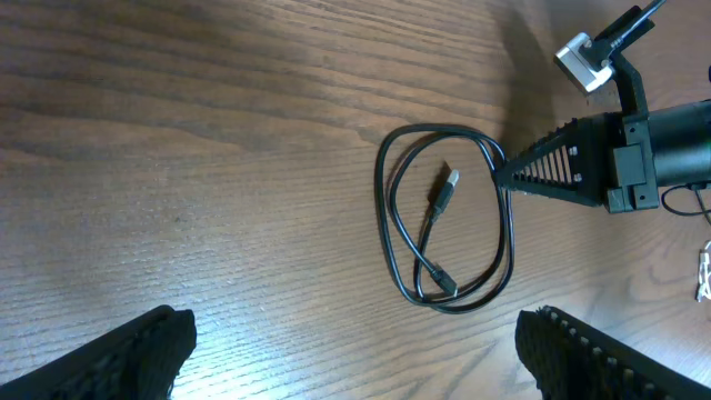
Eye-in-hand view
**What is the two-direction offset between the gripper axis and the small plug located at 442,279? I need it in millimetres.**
Shift 67 millimetres right and 107 millimetres down.

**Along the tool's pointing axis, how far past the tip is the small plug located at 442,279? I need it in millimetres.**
Looks like 155 millimetres.

